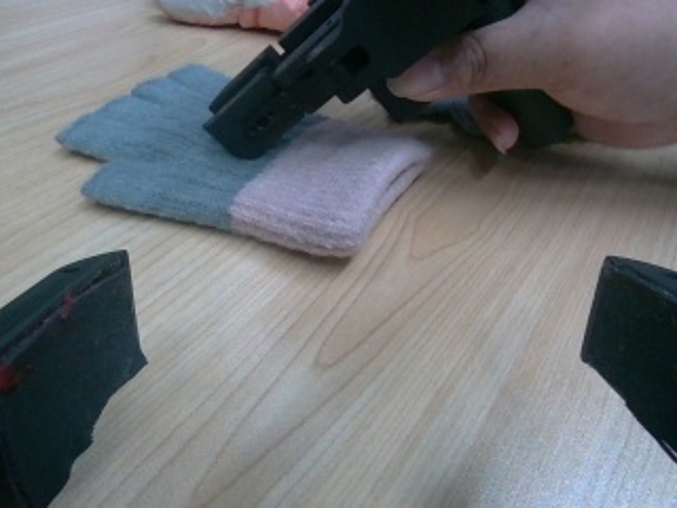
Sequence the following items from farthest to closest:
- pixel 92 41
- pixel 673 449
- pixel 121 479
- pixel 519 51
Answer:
pixel 92 41 > pixel 519 51 > pixel 121 479 > pixel 673 449

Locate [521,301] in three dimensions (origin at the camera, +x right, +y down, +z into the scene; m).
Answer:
(0.064, 0.017, 0.164)

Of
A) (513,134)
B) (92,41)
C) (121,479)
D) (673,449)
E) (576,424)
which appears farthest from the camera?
(92,41)

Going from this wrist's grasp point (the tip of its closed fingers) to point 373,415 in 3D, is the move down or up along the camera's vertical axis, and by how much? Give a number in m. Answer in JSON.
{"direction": "down", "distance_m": 0.038}

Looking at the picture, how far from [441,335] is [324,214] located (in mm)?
58

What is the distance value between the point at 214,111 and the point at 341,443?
15.4cm

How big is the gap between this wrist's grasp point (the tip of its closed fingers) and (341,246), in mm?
51

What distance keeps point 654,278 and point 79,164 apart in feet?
0.72

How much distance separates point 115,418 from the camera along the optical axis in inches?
4.85

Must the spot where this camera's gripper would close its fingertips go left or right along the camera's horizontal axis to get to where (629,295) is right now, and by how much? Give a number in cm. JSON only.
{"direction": "right", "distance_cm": 4.5}

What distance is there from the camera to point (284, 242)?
171 mm

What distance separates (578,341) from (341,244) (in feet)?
0.28

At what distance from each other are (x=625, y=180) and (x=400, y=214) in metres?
0.12

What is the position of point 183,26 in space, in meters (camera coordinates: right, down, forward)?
(-0.116, -0.169, 0.334)

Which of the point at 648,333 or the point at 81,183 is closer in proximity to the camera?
the point at 648,333

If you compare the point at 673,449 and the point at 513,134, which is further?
the point at 513,134

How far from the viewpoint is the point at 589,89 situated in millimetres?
167

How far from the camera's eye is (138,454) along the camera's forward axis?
0.12 m

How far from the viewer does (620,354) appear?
3.24 inches

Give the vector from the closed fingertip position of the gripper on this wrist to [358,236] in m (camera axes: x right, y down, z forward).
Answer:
(0.003, -0.014, 0.051)

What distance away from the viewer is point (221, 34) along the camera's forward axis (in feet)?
1.06

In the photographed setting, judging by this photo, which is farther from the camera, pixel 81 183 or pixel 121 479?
pixel 81 183

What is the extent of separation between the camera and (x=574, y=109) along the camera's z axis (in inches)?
7.09

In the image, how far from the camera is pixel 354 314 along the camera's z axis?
0.507 ft

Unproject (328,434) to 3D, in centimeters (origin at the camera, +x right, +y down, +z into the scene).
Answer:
(-0.3, 4.9, 12.5)

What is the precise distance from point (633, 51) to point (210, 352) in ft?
0.56

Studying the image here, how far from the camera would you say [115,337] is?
0.08 metres
